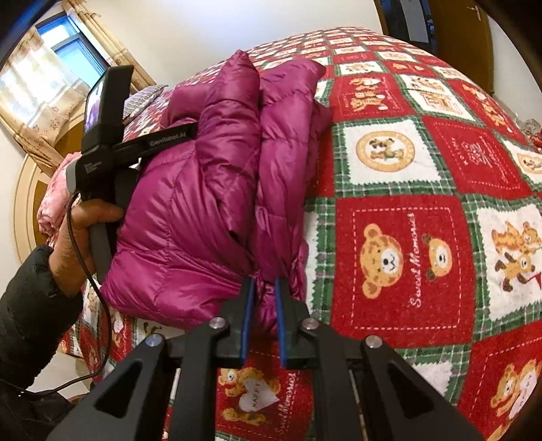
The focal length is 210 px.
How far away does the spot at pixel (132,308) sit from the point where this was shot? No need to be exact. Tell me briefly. About 12 centimeters from the camera.
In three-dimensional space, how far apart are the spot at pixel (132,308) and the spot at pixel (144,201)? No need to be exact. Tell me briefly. About 8 centimeters, straight-line.
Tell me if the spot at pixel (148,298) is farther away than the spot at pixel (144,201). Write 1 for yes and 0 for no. 0
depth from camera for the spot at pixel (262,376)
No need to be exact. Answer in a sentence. Its depth is about 11 centimeters.
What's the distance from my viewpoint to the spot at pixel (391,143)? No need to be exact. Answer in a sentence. It's 14 centimeters away.
